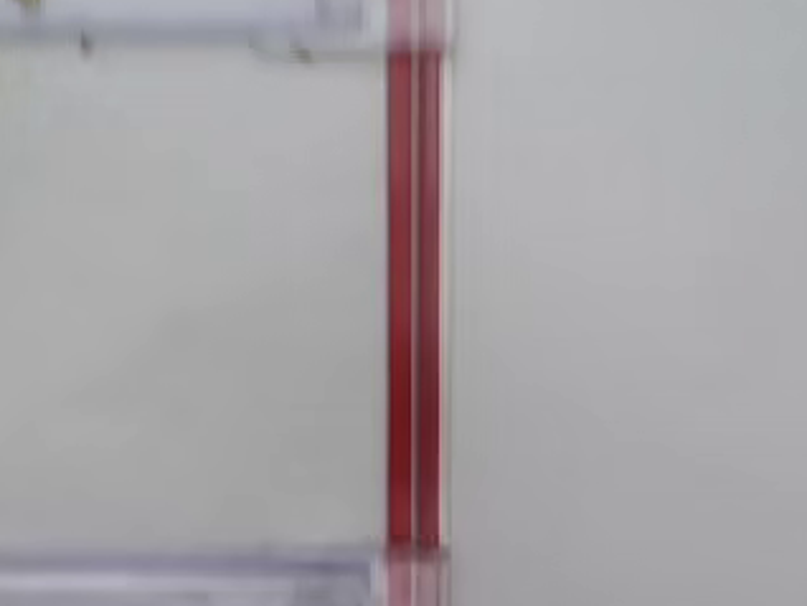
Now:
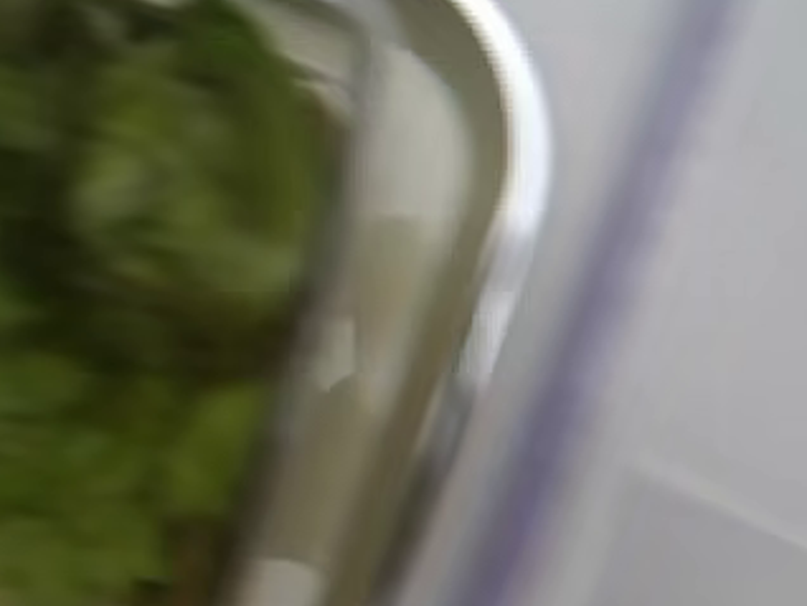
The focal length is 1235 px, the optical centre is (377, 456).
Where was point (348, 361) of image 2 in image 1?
out of view
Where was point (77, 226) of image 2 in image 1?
out of view
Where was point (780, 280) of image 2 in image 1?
out of view
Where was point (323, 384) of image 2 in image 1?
out of view
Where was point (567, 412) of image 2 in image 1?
out of view
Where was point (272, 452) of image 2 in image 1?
out of view
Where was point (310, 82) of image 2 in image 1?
out of view
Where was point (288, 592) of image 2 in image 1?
out of view
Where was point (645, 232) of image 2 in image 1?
out of view
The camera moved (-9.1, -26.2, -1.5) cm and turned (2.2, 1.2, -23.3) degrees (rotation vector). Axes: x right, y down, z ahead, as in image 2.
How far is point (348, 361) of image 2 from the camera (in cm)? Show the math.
Same point in image 1: out of view, so can't triangulate
Depth by eye ≈ 21.3 cm
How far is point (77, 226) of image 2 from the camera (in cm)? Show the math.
Same point in image 1: out of view, so can't triangulate
Depth by eye ≈ 18.0 cm
